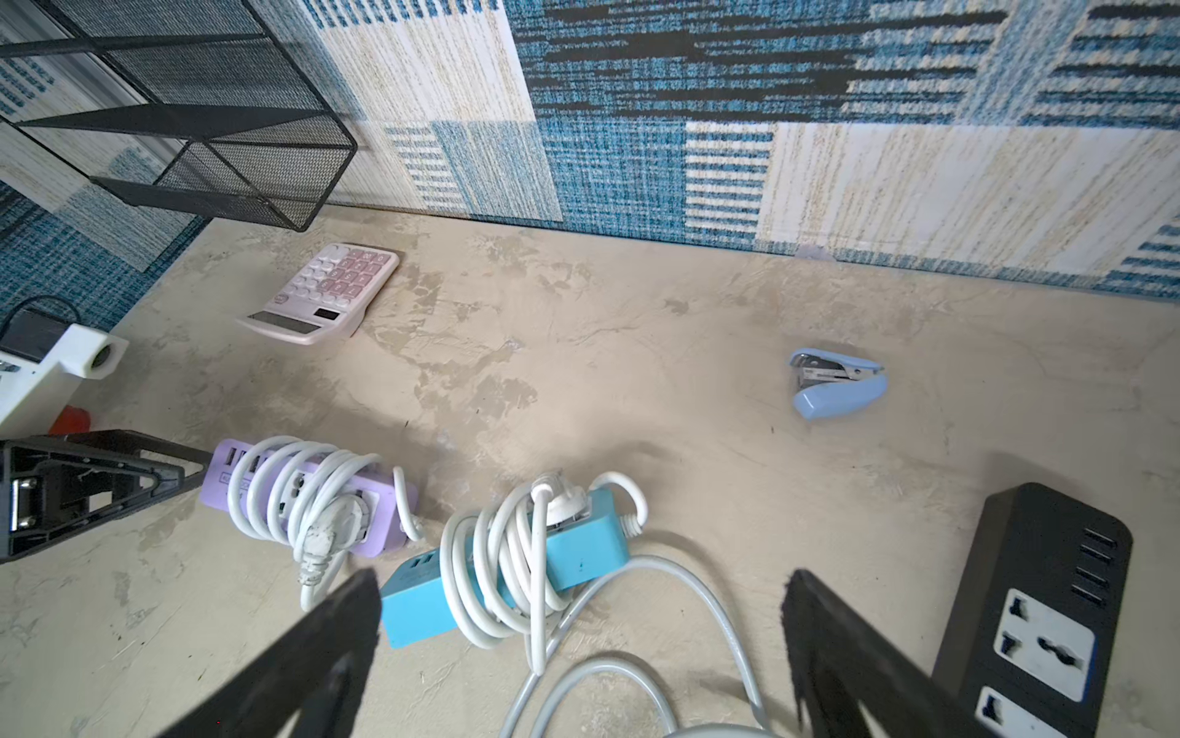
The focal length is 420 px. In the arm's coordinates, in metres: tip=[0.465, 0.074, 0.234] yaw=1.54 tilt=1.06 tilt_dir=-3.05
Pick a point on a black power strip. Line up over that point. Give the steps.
Black power strip: at (1022, 667)
Where the gripper would land: (654, 639)
Gap right in the picture ≈ 0.186 m
Gap up in the picture ≈ -0.011 m
Picture right, in the arm's axes = (cos(yaw), sin(yaw)) = (cos(1.54), sin(1.54)) = (0.031, 1.000)
Picture up, in the arm's axes = (-sin(yaw), cos(yaw)) = (-1.000, 0.031)
Move = gap right × picture right + gap up × picture up = 0.186 × (0.031, 1.000) + (-0.011) × (-1.000, 0.031) = (0.017, 0.186) m
Target = tip + move = (0.465, 0.074) + (0.017, 0.186) = (0.482, 0.260) m
Length of the move = √(0.017² + 0.186²) = 0.187 m
Lined up before the move (within 0.02 m)? 0.187 ≥ 0.02, so no
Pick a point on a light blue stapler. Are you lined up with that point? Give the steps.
Light blue stapler: at (842, 382)
Where the gripper would land: (654, 639)
Gap right in the picture ≈ 0.147 m
Gap up in the picture ≈ 0.146 m
Picture right, in the arm's axes = (cos(yaw), sin(yaw)) = (cos(1.54), sin(1.54)) = (0.031, 1.000)
Picture up, in the arm's axes = (-sin(yaw), cos(yaw)) = (-1.000, 0.031)
Move = gap right × picture right + gap up × picture up = 0.147 × (0.031, 1.000) + 0.146 × (-1.000, 0.031) = (-0.141, 0.152) m
Target = tip + move = (0.465, 0.074) + (-0.141, 0.152) = (0.324, 0.226) m
Length of the move = √((-0.141)² + 0.152²) = 0.207 m
Lined up (within 0.02 m)? 0.207 ≥ 0.02, so no
